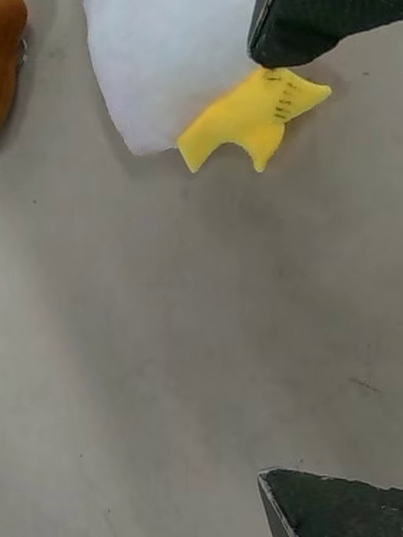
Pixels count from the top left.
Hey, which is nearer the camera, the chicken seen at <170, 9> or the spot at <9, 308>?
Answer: The chicken seen at <170, 9>.
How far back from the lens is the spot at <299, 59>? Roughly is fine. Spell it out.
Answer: One hundred six millimetres.
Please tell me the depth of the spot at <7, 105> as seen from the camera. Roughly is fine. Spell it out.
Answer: Two hundred seventy millimetres.
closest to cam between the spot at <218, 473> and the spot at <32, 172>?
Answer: The spot at <218, 473>.
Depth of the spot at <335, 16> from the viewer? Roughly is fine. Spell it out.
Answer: Ninety-two millimetres.
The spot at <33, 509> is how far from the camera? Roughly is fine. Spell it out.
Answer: Two hundred thirty-nine millimetres.
